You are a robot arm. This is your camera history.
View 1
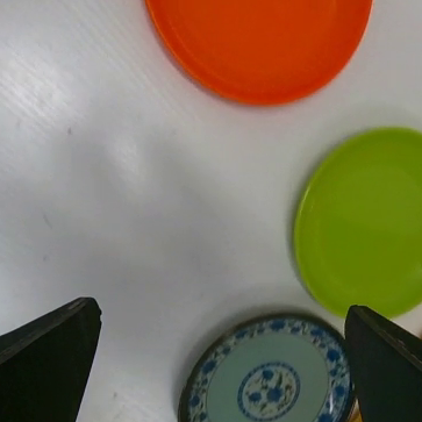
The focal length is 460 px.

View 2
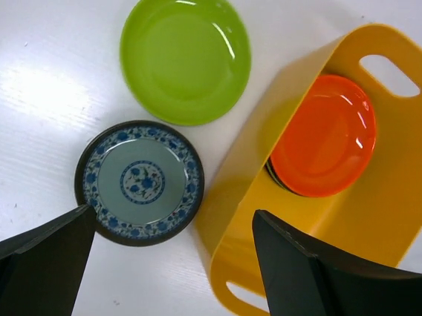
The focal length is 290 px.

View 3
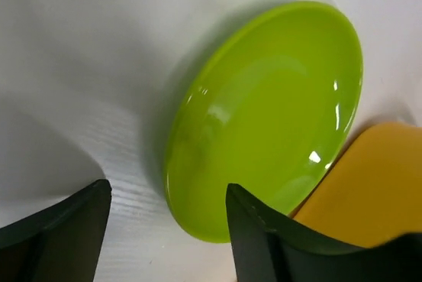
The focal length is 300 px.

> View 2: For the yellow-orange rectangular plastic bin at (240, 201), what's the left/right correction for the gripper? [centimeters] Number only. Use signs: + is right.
5.5
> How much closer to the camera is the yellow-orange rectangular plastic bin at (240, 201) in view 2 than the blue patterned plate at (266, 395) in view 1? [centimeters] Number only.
10.5
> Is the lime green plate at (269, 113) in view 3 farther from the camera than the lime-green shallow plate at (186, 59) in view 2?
no
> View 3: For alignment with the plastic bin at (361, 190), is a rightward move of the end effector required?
yes
